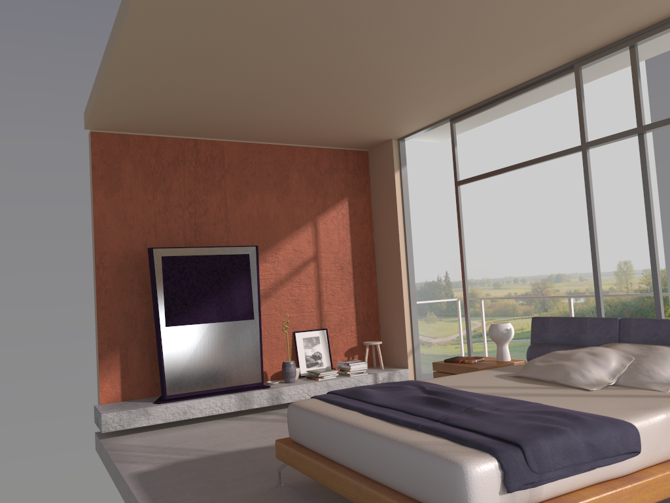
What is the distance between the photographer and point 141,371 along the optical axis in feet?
20.4

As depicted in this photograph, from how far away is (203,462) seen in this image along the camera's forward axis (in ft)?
15.2

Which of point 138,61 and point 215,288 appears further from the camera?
point 215,288

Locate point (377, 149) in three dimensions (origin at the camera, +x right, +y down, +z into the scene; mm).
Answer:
(558, -1354, 7671)

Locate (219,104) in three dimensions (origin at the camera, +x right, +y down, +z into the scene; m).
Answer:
(-1.12, -1.43, 5.63)

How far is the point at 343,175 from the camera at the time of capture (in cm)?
764

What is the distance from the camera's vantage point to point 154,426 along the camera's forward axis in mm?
6038

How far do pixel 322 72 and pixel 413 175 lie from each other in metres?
19.6

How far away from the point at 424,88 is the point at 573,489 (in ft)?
12.9

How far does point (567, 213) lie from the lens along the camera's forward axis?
75.4ft

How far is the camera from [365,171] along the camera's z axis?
7.81 meters

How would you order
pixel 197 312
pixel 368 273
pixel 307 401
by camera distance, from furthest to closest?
pixel 368 273 > pixel 197 312 > pixel 307 401

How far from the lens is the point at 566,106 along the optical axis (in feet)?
76.2

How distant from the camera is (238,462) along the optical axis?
4.56 m

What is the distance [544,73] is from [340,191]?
305cm

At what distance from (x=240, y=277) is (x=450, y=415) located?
3803 mm

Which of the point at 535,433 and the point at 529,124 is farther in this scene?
the point at 529,124

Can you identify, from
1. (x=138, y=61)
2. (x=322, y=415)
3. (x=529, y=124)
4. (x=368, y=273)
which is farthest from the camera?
(x=529, y=124)

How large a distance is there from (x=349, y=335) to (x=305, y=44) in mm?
4079

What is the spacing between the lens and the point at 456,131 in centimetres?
720

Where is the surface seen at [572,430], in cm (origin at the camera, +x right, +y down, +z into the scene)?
(109, 82, 265)

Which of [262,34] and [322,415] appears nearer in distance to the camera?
[322,415]

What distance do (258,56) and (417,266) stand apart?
65.5 ft
